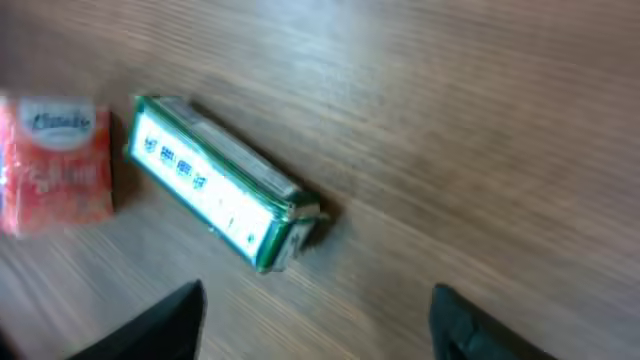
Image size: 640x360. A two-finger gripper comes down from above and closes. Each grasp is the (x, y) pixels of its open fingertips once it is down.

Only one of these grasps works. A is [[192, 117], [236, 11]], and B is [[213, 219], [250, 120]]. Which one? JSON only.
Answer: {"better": "B", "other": "finger_hits_object"}

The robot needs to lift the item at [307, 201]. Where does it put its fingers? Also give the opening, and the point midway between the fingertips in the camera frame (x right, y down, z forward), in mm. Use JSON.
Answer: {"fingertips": [[220, 252], [286, 108]], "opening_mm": 80, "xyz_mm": [-30, 4, 146]}

